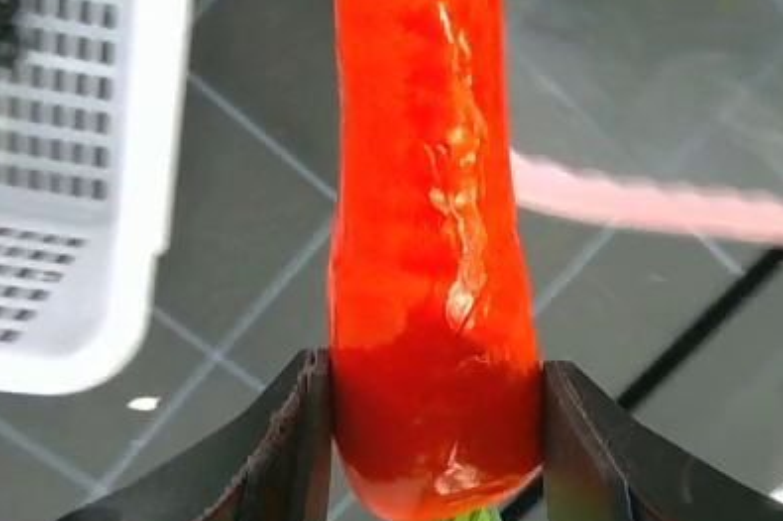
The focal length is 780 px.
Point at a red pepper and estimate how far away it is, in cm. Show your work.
Pixel: (417, 147)
Edges: (342, 160), (508, 148)
Apparent size = sqrt((508 - 342)^2 + (160 - 148)^2) = 166 px
Actual size: about 2.9 cm
Distance = focal length * actual size / apparent size = 780 * 2.9 / 166 = 13.6 cm
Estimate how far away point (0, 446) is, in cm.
40.4
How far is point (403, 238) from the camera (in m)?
0.129
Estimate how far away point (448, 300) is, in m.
0.128
